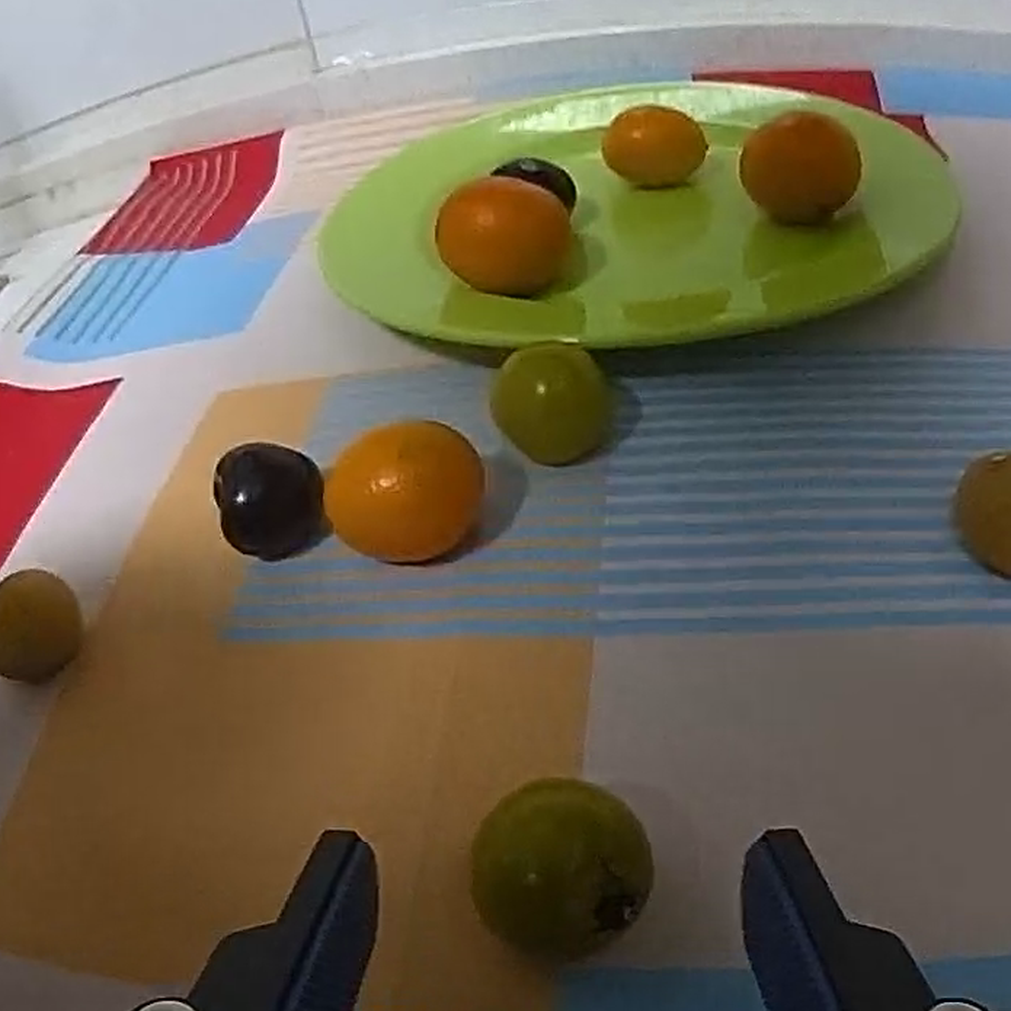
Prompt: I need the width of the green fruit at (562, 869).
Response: Something like 2.8cm.

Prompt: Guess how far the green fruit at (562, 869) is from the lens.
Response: 12.1cm or so.

